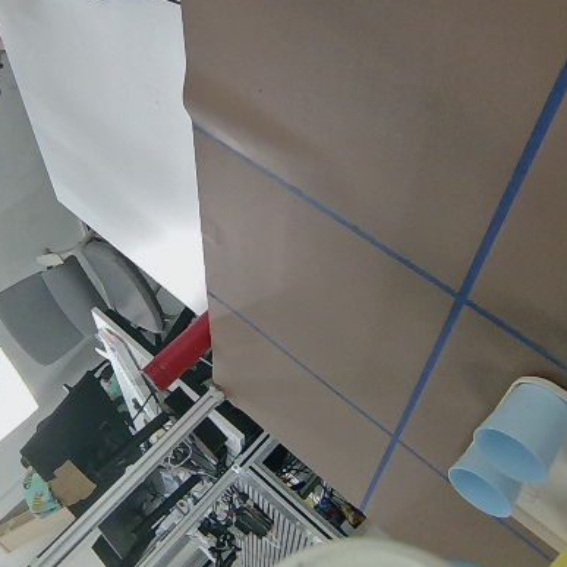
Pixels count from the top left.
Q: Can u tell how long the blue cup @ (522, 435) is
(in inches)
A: About 3.8 inches
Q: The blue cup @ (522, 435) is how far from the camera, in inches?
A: About 25.7 inches
